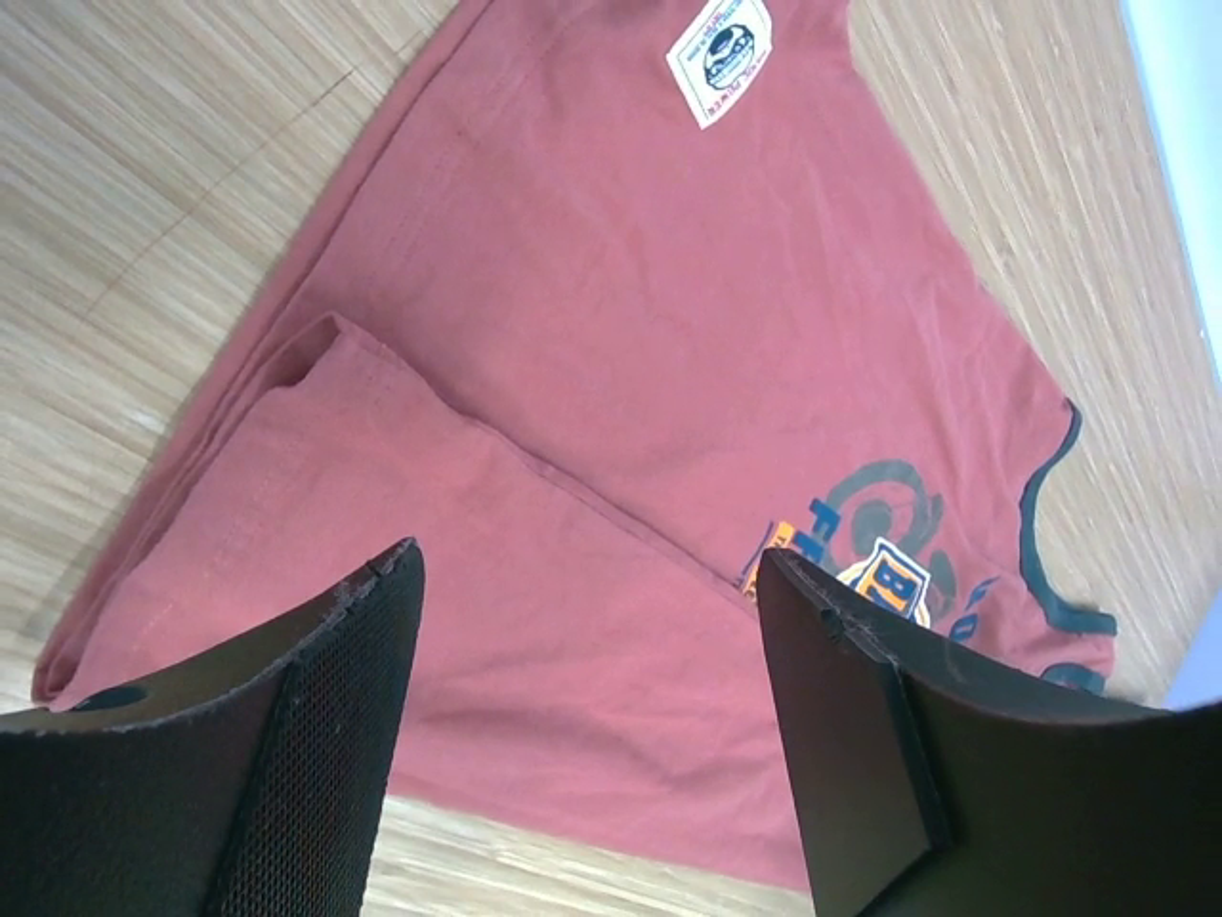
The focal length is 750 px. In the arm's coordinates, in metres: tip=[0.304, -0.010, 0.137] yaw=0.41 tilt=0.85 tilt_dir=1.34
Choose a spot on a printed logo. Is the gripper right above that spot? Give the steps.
Printed logo: pixel (722, 48)
Spot straight below the gripper: (388, 445)
Error right in the picture ≈ 0.136 m
Error up in the picture ≈ 0.143 m
Picture right, in the arm's axes = (cos(yaw), sin(yaw)) = (cos(0.41), sin(0.41)) = (0.917, 0.399)
Picture up, in the arm's axes = (-sin(yaw), cos(yaw)) = (-0.399, 0.917)
Move = error right × picture right + error up × picture up = 0.136 × (0.917, 0.399) + 0.143 × (-0.399, 0.917) = (0.068, 0.185) m
New position = tip + move = (0.304, -0.010) + (0.068, 0.185) = (0.372, 0.175) m
Distance to move = √(0.068² + 0.185²) = 0.197 m
Lined up (within 0.02 m)? 0.197 ≥ 0.02, so no
